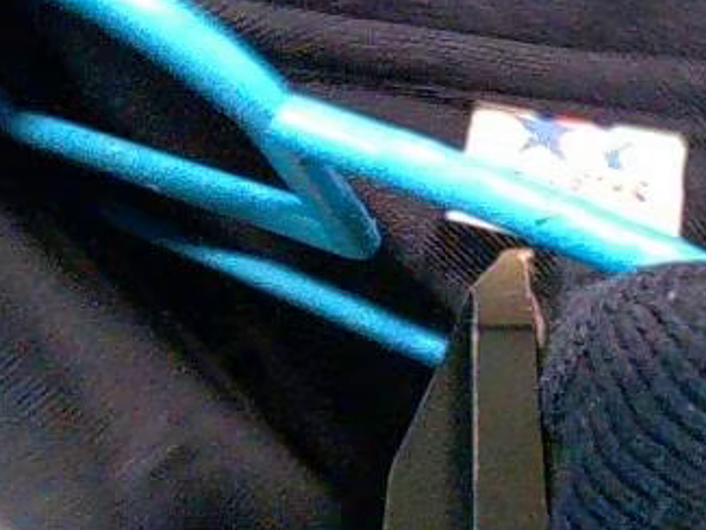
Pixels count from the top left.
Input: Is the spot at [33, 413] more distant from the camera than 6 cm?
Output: yes
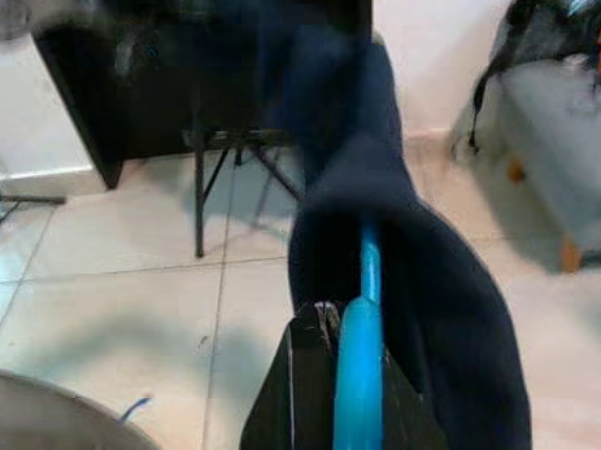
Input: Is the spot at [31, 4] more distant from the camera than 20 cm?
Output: yes
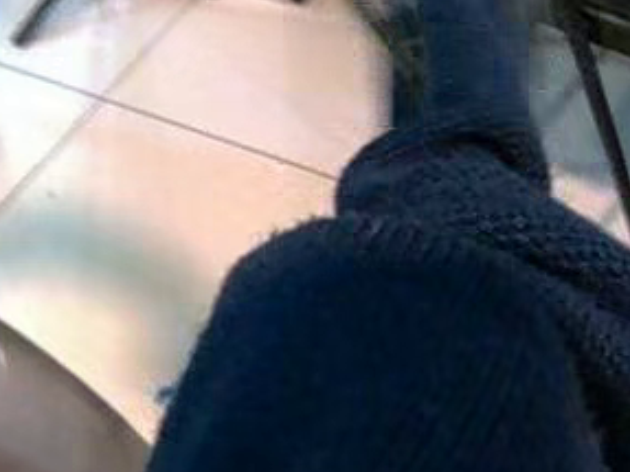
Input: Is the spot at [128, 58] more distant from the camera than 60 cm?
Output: yes
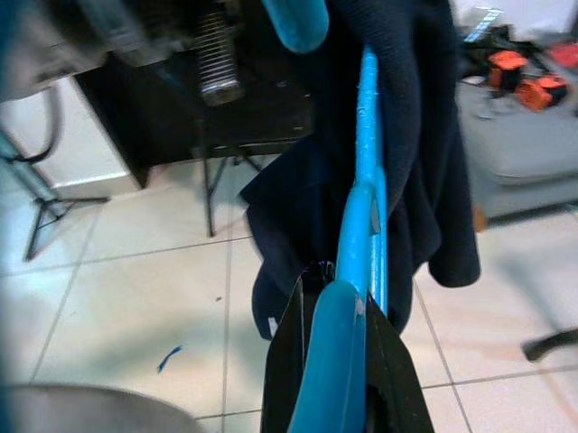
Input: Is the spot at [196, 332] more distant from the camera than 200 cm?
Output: no
